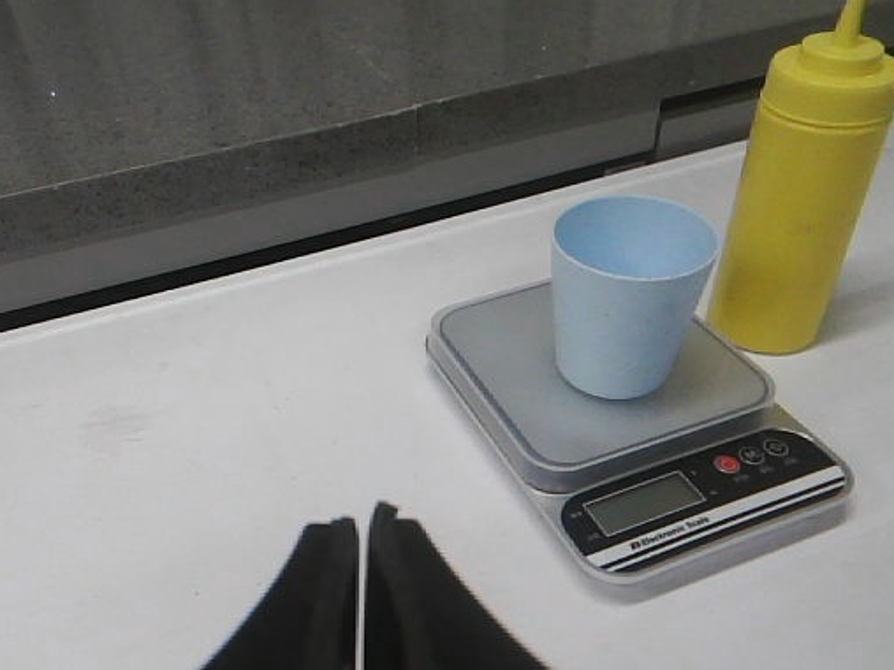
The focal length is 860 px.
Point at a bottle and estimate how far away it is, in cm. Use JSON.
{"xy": [805, 189], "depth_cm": 44.1}
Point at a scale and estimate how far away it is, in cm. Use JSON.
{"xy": [639, 419], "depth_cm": 43.5}
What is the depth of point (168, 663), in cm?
38.7
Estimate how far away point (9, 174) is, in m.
0.556
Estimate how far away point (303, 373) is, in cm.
53.7
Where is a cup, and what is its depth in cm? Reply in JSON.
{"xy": [630, 292], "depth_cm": 38.7}
